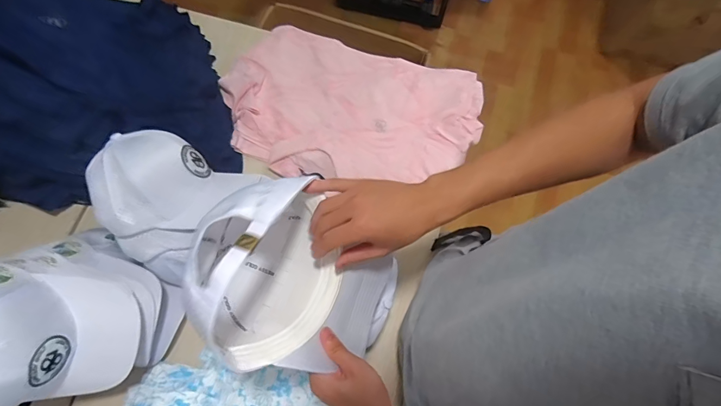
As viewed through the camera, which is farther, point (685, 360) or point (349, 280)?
point (349, 280)

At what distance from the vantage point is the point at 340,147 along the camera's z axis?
74.7 centimetres

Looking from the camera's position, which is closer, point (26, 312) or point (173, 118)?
point (26, 312)

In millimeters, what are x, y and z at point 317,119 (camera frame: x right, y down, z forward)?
(-89, -171, 780)

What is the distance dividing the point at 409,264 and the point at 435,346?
0.28 metres

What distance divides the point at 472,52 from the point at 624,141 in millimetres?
1551

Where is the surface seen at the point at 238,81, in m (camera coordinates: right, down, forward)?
(-0.255, -0.254, 0.791)

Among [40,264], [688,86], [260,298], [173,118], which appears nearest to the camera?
[688,86]

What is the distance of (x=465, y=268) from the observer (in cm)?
43.9

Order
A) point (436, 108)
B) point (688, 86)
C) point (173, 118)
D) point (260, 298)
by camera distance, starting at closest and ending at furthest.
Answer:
point (688, 86) < point (260, 298) < point (173, 118) < point (436, 108)

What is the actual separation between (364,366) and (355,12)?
179.4 centimetres

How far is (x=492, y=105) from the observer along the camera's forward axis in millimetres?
1698

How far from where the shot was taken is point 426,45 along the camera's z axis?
1795 mm

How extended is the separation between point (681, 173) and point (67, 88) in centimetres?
80.2

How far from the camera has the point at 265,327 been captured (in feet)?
1.48

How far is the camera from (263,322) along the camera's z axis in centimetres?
45.4

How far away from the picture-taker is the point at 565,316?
0.922 feet

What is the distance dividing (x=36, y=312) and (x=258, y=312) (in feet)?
0.90

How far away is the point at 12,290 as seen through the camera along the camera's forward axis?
1.481 ft

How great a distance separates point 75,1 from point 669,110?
3.252 ft

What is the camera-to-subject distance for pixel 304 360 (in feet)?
1.36

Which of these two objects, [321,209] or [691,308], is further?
[321,209]

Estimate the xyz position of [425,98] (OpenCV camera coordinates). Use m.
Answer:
(0.137, -0.222, 0.814)
